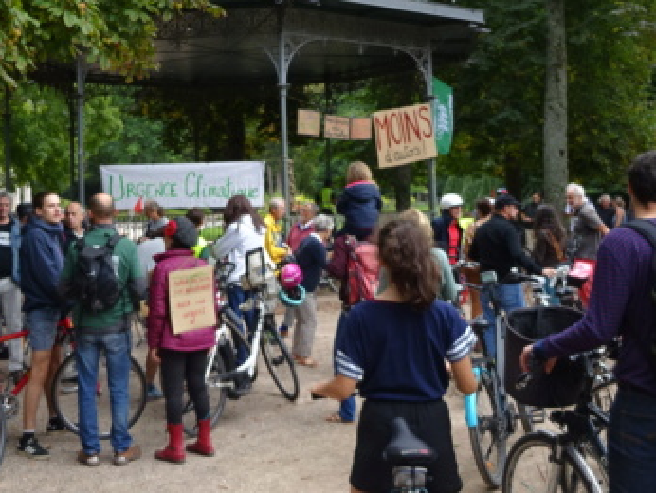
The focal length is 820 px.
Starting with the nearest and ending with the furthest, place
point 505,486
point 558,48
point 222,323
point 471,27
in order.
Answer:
point 505,486, point 222,323, point 471,27, point 558,48

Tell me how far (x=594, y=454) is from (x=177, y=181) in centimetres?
944

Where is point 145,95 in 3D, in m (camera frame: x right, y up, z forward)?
(-5.03, 4.14, 22.10)

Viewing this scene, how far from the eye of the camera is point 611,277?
9.55ft

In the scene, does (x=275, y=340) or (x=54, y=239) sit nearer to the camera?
(x=54, y=239)

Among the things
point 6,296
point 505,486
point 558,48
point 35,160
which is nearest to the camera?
point 505,486

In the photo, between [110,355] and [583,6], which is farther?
[583,6]

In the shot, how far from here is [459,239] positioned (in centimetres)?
1149

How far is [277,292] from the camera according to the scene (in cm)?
763

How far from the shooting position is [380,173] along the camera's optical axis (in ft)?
85.4

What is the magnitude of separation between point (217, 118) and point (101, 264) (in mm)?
18810

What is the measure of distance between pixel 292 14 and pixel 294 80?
24.3ft

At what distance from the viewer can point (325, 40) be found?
14.0m

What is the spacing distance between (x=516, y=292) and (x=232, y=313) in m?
2.46

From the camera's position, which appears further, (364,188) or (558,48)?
(558,48)

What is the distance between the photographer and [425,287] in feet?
9.78

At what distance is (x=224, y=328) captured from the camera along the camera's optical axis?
22.4ft

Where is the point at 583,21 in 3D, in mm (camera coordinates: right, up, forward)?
(5863, 5190, 18958)

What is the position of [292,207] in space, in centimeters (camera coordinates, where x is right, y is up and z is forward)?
(-58, 65, 1348)

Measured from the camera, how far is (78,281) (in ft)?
18.1

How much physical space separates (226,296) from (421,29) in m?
8.93

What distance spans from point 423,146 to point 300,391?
6.17 meters

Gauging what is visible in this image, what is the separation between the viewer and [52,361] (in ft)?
20.9
